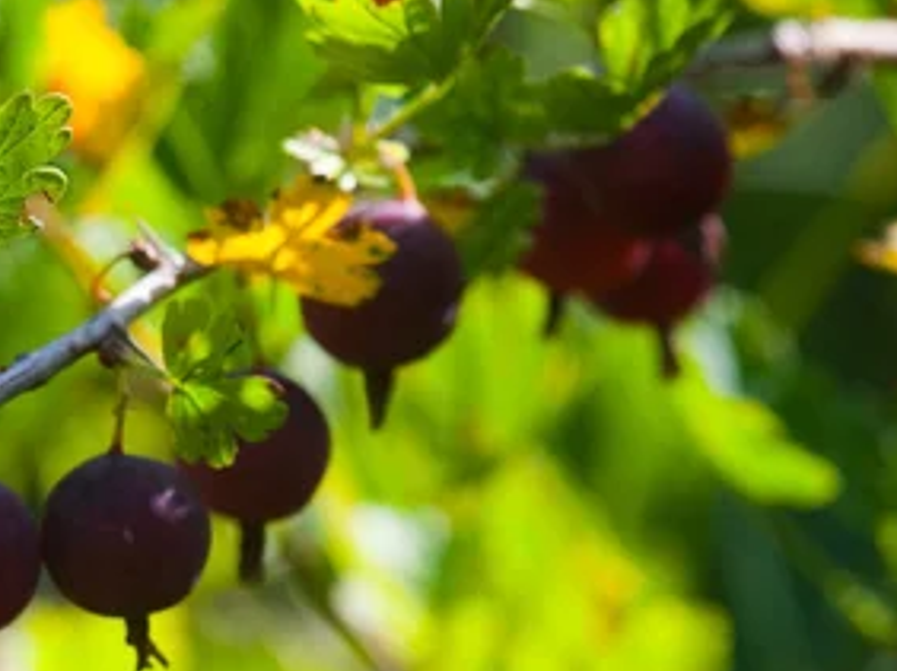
- What's the straight distance from the yellow leaf near [297, 243] over to the berry cluster near [634, 217], in inches?
- 1.2 in
- From where this photo was taken, how far away is the berry cluster near [634, 217], in inches?
- 10.3 in
- Looking at this photo, what's the depth of the surface at [675, 179], in inches?
- 10.2 in
- Tell me the distance between the camera and the yellow leaf near [297, 243]. Answer in inches.
- 9.6 in
- What depth does the camera see the surface at [475, 376] at, in inches?
- 13.4 in
- Depth-wise, the surface at [132, 93] or the surface at [640, 71]: which comes first?
- The surface at [640, 71]
- Measure the straight-line distance from the surface at [675, 179] to the surface at [640, 71]. Answer in inches.
- 0.4 in
